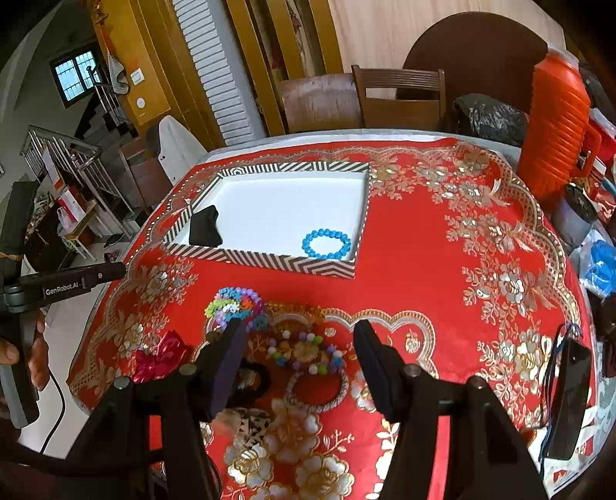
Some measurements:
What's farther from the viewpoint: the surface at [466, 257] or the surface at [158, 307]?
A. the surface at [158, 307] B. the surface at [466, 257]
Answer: A
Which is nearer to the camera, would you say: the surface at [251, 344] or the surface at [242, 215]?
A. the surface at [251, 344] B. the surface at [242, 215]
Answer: A
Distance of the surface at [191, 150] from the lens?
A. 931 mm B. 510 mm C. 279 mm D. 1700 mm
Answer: A
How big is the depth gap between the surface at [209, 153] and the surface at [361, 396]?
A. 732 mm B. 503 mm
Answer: B
